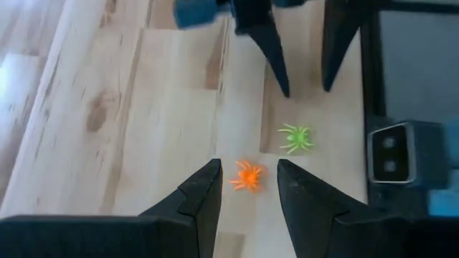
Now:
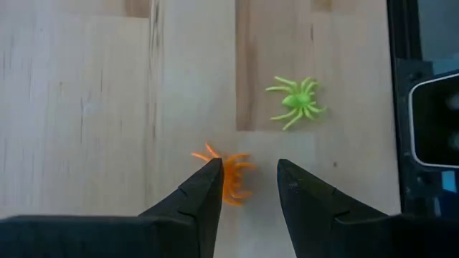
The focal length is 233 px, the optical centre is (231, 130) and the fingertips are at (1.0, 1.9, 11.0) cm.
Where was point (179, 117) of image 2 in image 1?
[229, 142]
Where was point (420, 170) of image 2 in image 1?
[381, 188]
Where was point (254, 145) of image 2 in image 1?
[269, 161]
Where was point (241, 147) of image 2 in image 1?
[261, 161]
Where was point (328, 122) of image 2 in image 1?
[316, 151]
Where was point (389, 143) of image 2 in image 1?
[358, 168]
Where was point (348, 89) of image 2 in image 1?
[332, 133]
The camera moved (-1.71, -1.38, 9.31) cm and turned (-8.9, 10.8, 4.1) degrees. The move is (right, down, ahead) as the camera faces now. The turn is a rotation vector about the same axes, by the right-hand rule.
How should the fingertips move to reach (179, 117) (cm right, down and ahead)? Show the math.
Match in image 1: (229, 142)
Lens distortion: small
Without the rotation = (229, 142) rotated by (8.9, -10.8, -4.1) degrees = (184, 107)
Shift in y = 107 - 117 = -10 px
Pixels from centre = 107 - 130 = -23 px
Depth = (focal length × move down - pixels from centre × move ahead) / shift = (233 × (-1.38) - (-23) × 9.31) / (-10) = (-321.54 - (-214.13)) / (-10) = -107.41 / (-10) = 10.7 cm
Right of the camera = (x - centre x) × depth / focal length = (179 - 231) × 10.7 / 233 = -2.4 cm
Down from the camera = (y - centre y) × depth / focal length = (117 - 130) × 10.7 / 233 = -0.6 cm
From the fingertips = (right, down, depth) - fingertips = (-2.4, -0.6, 10.7) - (1.0, 1.9, 11.0) = (-3.4, -2.5, -0.3) cm
Is that point where the fingertips would close? no
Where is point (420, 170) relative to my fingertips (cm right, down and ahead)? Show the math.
Match in image 1: (381, 188)
Lens distortion: small
Without the rotation = (381, 188) rotated by (8.9, -10.8, -4.1) degrees = (325, 139)
Shift in x = 325 - 420 = -95 px
Pixels from centre = 325 - 231 = 94 px
Depth = (focal length × move right - pixels from centre × move ahead) / shift = (233 × (-1.71) - 94 × 9.31) / (-95) = (-398.43 - 875.14) / (-95) = -1273.57 / (-95) = 13.4 cm
Right of the camera ≈ 11.1 cm
Down from the camera ≈ 2.3 cm
From the fingertips = (right, down, depth) - fingertips = (11.1, 2.3, 13.4) - (1.0, 1.9, 11.0) = (10.1, 0.4, 2.4) cm
Is that point where the fingertips would close? no
